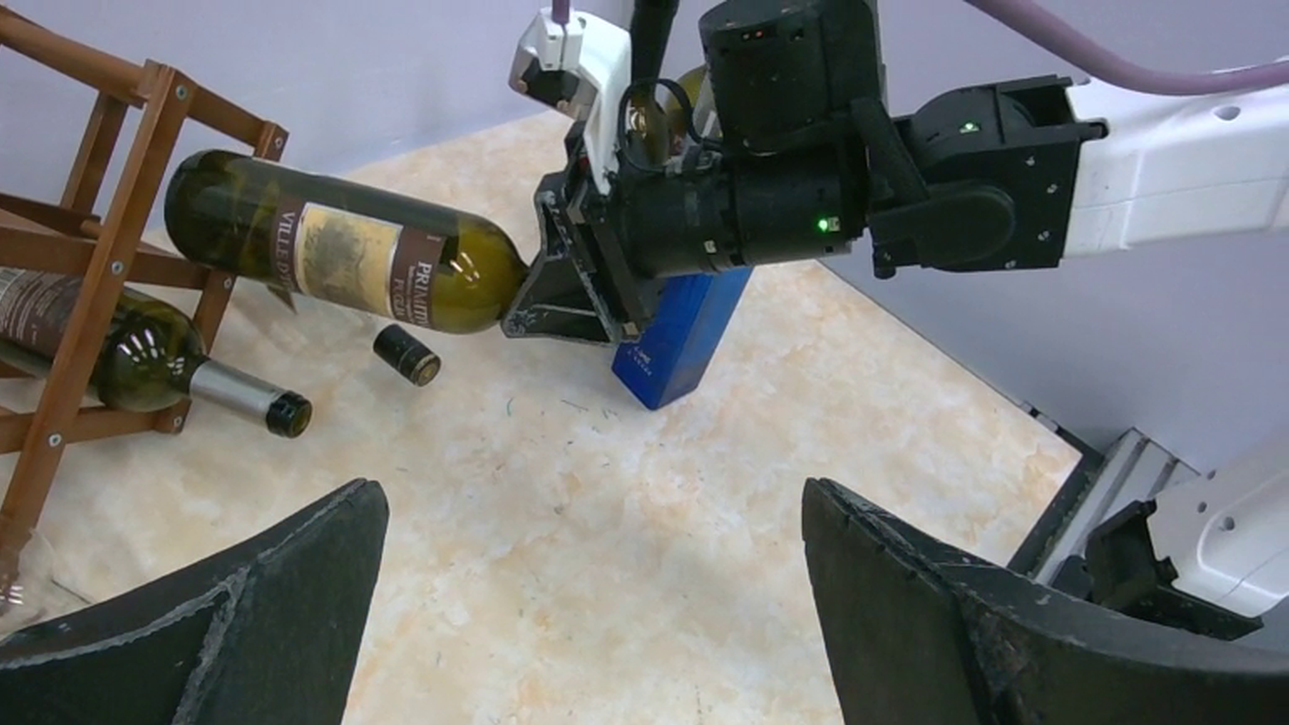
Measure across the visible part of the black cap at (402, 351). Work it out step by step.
Real size: about 5.5 cm
Edges: (379, 333), (435, 376)
Size in the image = sqrt((435 - 379)^2 + (376 - 333)^2) = 71 px
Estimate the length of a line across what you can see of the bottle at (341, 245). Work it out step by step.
Real size: about 7.1 cm
Edges: (328, 300), (357, 184)
Size in the image = sqrt((357 - 328)^2 + (300 - 184)^2) = 120 px
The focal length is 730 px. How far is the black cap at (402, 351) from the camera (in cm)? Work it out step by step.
Distance from the camera = focal length * real size / size in the image = 730 * 5.5 / 71 = 56.5 cm
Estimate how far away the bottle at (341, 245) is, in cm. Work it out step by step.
Distance from the camera = focal length * real size / size in the image = 730 * 7.1 / 120 = 43.2 cm
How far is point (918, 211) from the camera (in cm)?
29.4
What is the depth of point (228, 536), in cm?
47.8
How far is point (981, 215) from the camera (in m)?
0.286
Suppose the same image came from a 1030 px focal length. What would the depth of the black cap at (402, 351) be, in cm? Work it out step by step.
Distance from the camera = focal length * real size / size in the image = 1030 * 5.5 / 71 = 79.8 cm
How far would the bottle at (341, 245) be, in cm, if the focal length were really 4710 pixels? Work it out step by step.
Distance from the camera = focal length * real size / size in the image = 4710 * 7.1 / 120 = 278.7 cm
